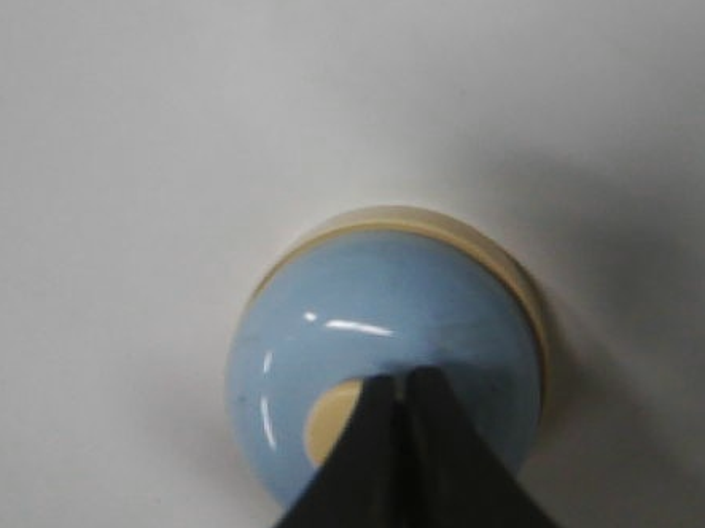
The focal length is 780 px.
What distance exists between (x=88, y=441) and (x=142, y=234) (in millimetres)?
49

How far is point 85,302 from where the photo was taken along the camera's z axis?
177mm

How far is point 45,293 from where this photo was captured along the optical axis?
0.584 feet

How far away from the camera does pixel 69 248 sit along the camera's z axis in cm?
17.5

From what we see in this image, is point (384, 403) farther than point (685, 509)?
No

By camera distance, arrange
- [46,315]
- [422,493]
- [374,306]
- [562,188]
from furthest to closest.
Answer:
[46,315] > [562,188] > [374,306] > [422,493]

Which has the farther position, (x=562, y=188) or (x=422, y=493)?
(x=562, y=188)

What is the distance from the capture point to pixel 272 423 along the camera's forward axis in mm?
133

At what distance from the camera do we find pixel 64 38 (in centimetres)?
16.8

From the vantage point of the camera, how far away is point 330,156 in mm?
160

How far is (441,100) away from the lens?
6.06 inches

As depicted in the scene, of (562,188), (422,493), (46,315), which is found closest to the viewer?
(422,493)

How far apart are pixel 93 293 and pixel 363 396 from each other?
9.2 centimetres

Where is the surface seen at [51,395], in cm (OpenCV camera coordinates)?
(-6.7, 2.9, 18.2)

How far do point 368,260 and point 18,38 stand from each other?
9.5 cm

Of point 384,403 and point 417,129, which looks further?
point 417,129

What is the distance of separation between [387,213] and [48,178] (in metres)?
0.07

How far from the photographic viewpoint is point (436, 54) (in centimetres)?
15.2

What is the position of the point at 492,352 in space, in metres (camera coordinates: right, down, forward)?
(0.023, 0.015, 0.129)

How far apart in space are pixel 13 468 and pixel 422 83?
127 mm

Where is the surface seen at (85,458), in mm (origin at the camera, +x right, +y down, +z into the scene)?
(-60, 44, 184)

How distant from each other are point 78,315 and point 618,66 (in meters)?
0.12

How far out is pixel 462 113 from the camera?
0.15 metres
